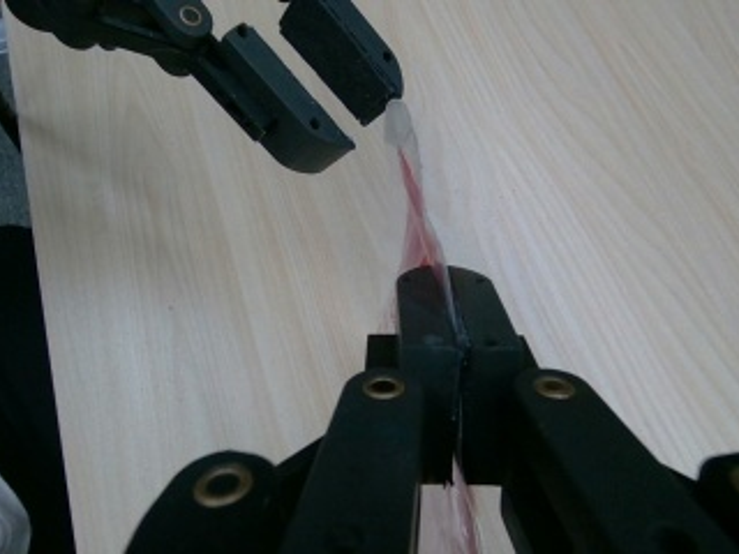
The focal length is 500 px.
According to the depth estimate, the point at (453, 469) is 0.084 m from the camera.
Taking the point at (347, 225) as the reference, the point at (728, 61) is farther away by 0.053 m.
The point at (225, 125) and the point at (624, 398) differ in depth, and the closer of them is the point at (624, 398).
